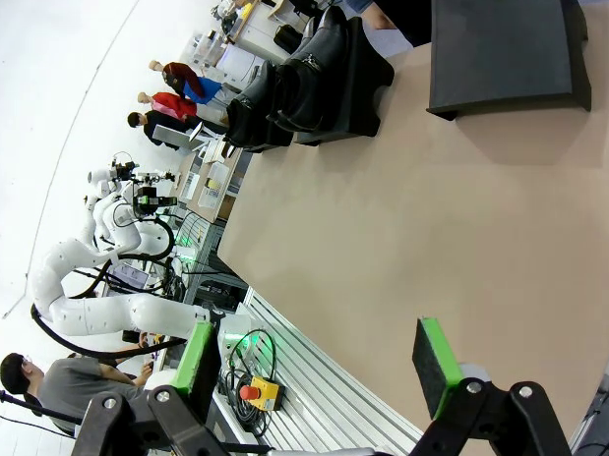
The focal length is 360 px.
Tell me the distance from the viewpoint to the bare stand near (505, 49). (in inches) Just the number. 13.1
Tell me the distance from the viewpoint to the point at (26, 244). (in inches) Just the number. 99.6
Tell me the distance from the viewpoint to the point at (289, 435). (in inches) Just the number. 30.7
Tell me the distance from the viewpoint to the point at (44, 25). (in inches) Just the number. 89.2
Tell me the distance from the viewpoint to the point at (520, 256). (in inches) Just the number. 13.1
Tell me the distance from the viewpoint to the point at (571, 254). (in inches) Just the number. 11.1
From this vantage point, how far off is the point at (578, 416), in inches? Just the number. 8.5
